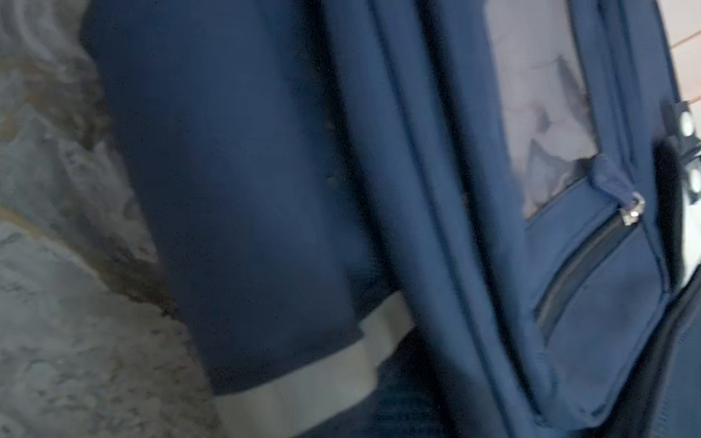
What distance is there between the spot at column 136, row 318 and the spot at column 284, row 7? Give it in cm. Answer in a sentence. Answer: The Euclidean distance from the spot at column 136, row 318 to the spot at column 284, row 7 measures 7.7 cm.
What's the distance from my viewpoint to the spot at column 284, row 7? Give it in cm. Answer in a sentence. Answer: Measured from the camera, the spot at column 284, row 7 is 9.0 cm away.
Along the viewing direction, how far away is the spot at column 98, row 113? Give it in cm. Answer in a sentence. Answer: Measured from the camera, the spot at column 98, row 113 is 12.5 cm away.
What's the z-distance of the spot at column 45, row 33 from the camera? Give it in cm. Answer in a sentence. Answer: The range from the camera to the spot at column 45, row 33 is 12.4 cm.
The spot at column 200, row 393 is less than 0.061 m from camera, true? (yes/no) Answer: No.
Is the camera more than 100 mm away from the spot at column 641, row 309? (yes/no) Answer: Yes.
